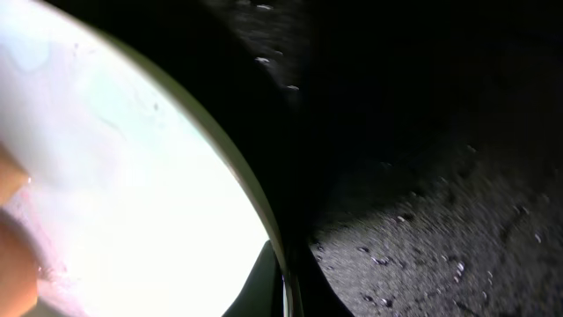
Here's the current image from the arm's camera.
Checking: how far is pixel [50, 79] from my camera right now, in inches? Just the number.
4.0

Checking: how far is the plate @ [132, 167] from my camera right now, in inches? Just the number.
4.2

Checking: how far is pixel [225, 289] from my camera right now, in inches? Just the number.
4.7

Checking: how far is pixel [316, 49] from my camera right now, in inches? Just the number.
2.9

